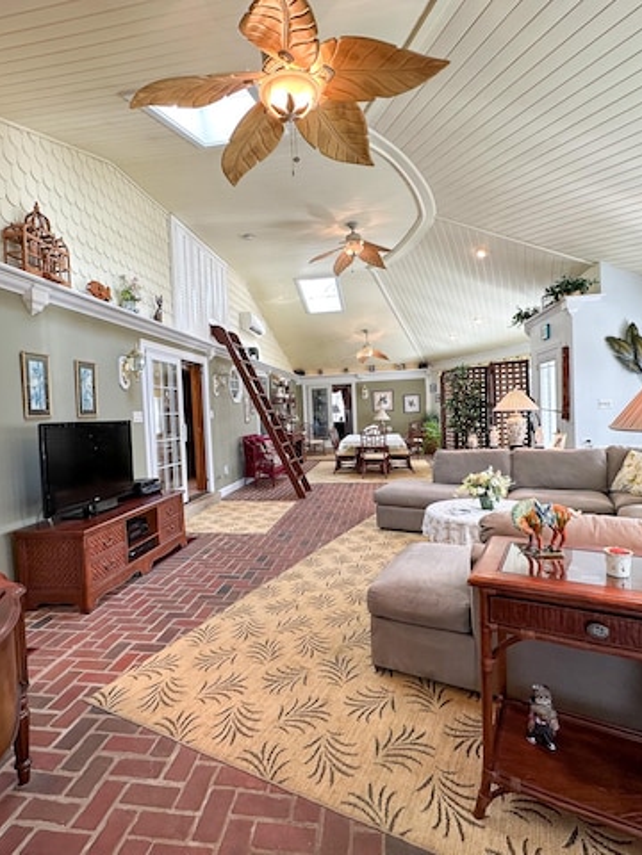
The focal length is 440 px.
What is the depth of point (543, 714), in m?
1.523
